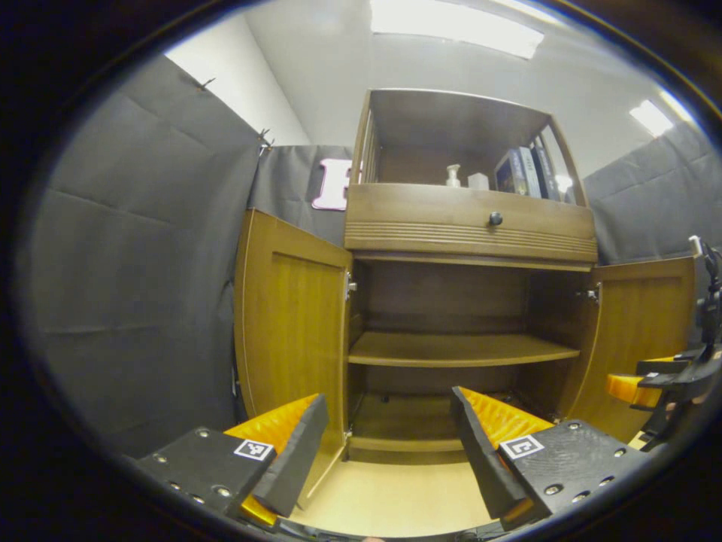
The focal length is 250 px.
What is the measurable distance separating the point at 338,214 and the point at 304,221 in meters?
0.061

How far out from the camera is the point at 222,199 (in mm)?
445

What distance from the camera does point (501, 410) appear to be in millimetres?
88

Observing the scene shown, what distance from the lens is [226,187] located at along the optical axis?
0.449m

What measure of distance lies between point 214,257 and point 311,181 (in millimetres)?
261

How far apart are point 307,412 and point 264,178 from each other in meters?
0.483

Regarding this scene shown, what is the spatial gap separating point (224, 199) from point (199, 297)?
0.239 metres

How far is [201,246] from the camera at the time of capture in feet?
1.373

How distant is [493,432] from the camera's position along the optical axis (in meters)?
0.072

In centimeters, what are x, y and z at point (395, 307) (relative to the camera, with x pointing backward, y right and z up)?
(-39.9, 5.7, -7.0)

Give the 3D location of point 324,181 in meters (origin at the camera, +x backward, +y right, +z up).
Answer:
(-0.413, -0.070, 0.186)

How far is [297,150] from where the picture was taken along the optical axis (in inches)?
16.85

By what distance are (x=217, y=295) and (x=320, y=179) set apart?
0.331 metres

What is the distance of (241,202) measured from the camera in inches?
17.47

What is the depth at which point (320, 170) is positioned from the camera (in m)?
0.418

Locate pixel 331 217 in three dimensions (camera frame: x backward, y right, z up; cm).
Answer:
(-40.0, -5.2, 10.4)

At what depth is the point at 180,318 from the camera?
38.1 centimetres
